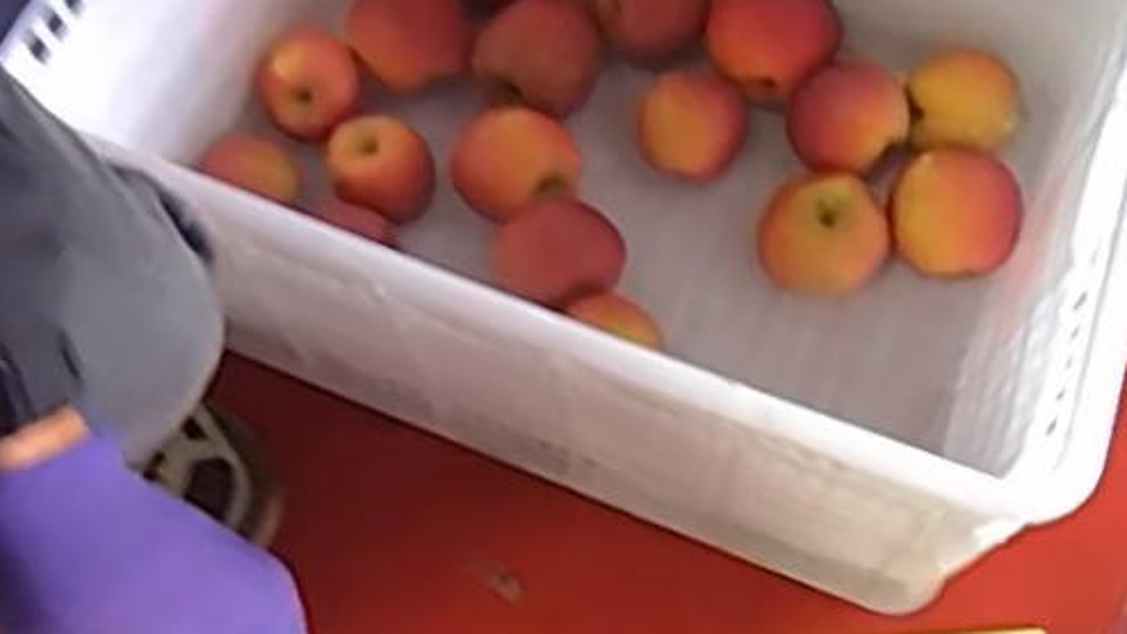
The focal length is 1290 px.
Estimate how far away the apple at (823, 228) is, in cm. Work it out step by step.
Edge pixels: (756, 236), (890, 236)
Actual size ≈ 9.2 cm
Size in pixels = 890 - 756 = 134 px
Distance = focal length * actual size / size in pixels = 1290 * 9.2 / 134 = 88.6 cm
